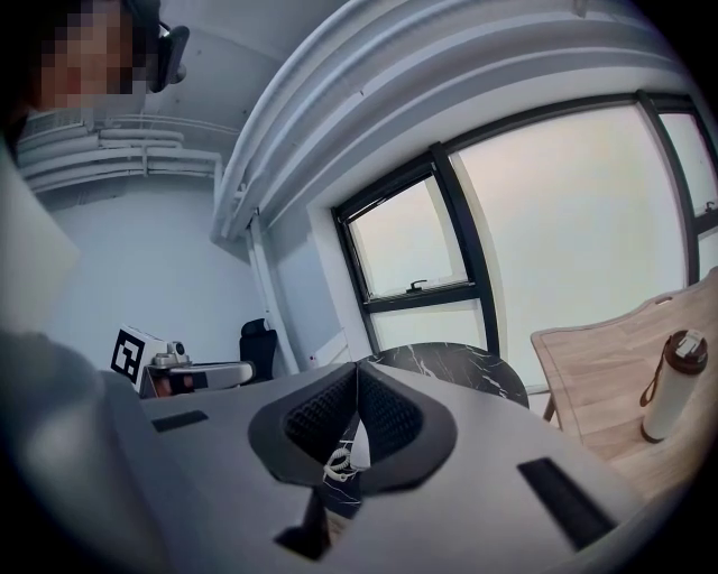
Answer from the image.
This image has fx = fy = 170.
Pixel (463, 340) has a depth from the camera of 1.0 m.
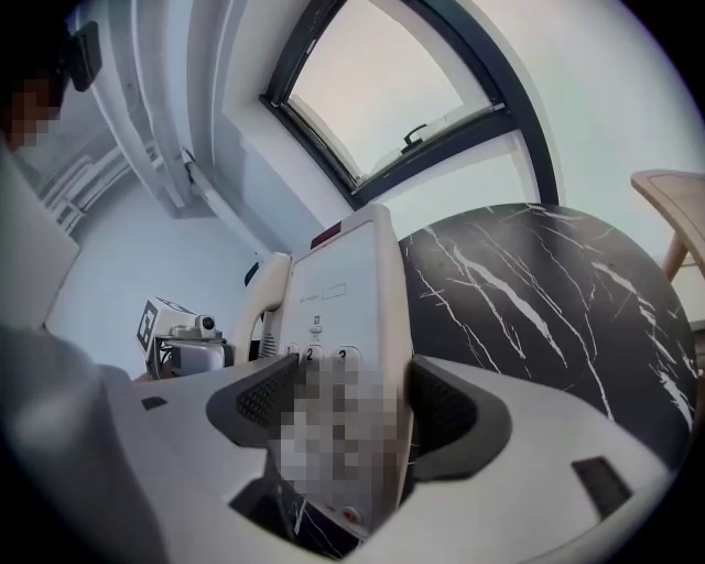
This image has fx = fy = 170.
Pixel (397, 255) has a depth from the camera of 0.1 m.
